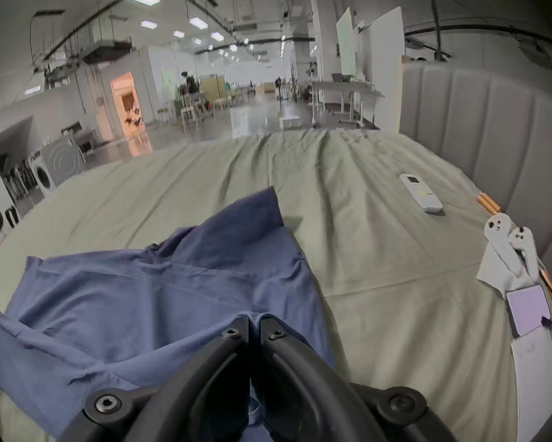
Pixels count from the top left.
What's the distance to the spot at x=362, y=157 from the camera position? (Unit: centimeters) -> roughly 55.7 cm
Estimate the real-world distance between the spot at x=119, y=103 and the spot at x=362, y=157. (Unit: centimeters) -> roughly 818.8 cm
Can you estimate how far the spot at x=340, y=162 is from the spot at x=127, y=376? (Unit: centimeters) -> roughly 60.0 cm
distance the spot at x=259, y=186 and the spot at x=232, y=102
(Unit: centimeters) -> roughly 716.2 cm
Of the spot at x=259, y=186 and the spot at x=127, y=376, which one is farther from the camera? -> the spot at x=259, y=186
